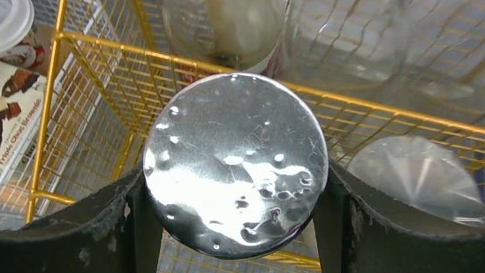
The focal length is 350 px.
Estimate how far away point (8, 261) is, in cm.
4.6
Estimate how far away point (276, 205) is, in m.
0.104
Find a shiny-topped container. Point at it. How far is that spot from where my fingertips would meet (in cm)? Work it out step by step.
Where the fingertips would meet: pixel (237, 158), depth ≈ 14.9 cm
Shiny-topped container: pixel (236, 155), depth ≈ 10.7 cm
Ahead = object depth - fingertip depth = 10.7 - 14.9 = -4.2 cm
Right of the fingertips ≈ 0.0 cm
Down from the fingertips ≈ -0.6 cm
Straight-line distance = √(ahead² + right² + down²) = √((-4.2)² + 0.0² + (-0.6)²) = 4.2 cm
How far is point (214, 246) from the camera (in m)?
0.101
